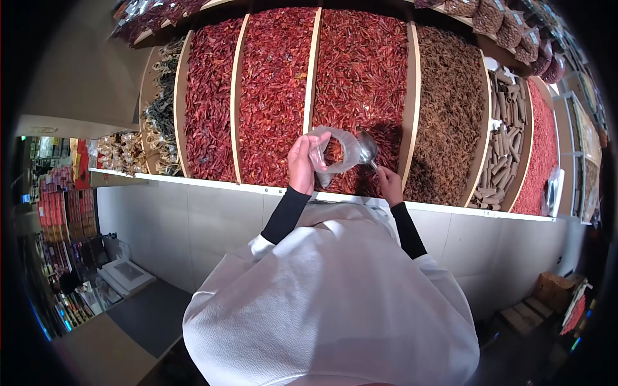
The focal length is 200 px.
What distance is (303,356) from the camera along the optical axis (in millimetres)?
148

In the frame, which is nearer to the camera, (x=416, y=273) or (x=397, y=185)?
(x=416, y=273)

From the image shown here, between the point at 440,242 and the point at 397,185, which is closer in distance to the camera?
the point at 397,185

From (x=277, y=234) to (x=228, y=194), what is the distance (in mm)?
1372

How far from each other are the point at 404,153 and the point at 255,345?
625 millimetres

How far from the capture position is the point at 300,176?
386 millimetres

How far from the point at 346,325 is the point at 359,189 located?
514 millimetres

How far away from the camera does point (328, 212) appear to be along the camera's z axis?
22.61 inches

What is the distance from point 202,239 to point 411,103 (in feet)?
6.540

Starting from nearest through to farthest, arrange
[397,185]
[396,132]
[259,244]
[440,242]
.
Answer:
[259,244] → [397,185] → [396,132] → [440,242]

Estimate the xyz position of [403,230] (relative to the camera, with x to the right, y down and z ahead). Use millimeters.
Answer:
(231, 97, 471)

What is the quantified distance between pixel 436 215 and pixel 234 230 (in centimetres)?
176.6

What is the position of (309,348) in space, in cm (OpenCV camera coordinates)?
(-0.4, 16.0, 15.7)

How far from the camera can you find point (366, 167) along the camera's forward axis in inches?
24.67

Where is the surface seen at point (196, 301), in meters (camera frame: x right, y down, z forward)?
(-0.174, 0.162, 0.224)

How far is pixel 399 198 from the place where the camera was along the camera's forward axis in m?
0.496

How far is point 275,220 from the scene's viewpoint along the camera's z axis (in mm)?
412

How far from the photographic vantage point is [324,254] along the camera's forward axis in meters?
0.322

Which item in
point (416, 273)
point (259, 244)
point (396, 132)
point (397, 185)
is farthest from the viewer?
point (396, 132)

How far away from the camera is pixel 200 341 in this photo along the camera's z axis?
0.495 feet

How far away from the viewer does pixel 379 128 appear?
619 mm

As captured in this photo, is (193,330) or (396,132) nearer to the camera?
(193,330)

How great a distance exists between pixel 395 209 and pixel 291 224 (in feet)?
0.907
